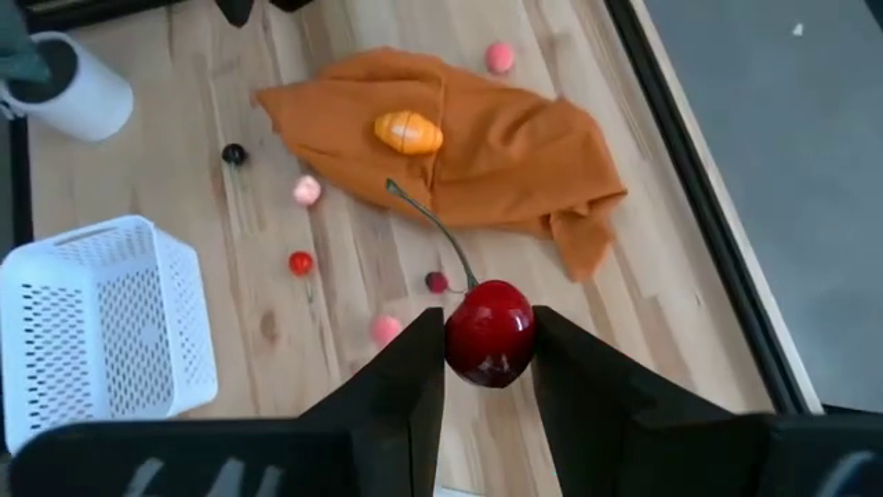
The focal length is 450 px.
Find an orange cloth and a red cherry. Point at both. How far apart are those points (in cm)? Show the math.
Orange cloth: at (519, 173), depth ~ 47.0 cm
Red cherry: at (301, 260), depth ~ 47.1 cm
Offset across the image ~ 24.7 cm
Depth offset = 47.1 - 47.0 = 0.1 cm
Total distance = sqrt(offset across the image**2 + depth offset**2) = sqrt(24.7**2 + 0.1**2) = 24.7 cm
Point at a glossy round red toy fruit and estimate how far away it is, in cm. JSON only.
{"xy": [489, 325], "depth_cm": 9.6}
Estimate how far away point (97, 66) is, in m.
0.492
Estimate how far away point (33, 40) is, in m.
0.476
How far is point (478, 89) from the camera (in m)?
0.518
